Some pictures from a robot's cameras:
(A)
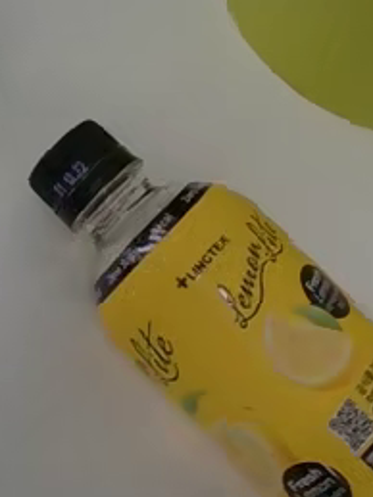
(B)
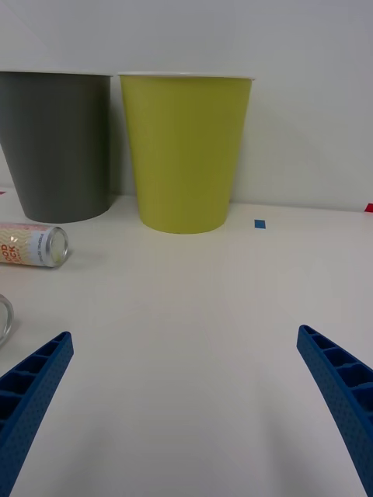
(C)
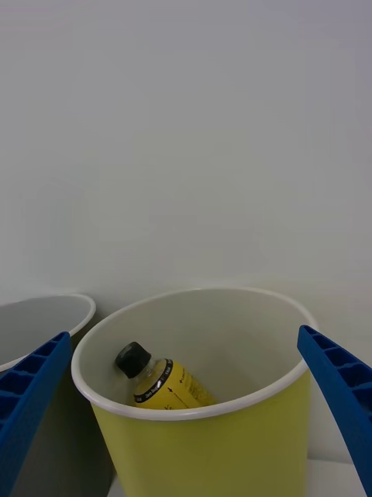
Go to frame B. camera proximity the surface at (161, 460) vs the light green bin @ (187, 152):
The surface at (161, 460).
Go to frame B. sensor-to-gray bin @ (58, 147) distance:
18.2 inches.
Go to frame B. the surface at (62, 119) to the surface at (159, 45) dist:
9.2 inches.
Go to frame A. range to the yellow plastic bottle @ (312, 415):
8.4 inches.
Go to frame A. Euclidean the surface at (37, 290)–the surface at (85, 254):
0.9 inches.
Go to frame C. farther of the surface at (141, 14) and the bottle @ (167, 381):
The surface at (141, 14).
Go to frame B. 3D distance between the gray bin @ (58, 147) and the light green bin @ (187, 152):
7.8 inches.
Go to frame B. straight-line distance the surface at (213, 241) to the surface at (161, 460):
12.8 inches.
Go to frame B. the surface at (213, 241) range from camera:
18.9 inches.
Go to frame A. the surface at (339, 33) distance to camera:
11.9 inches.
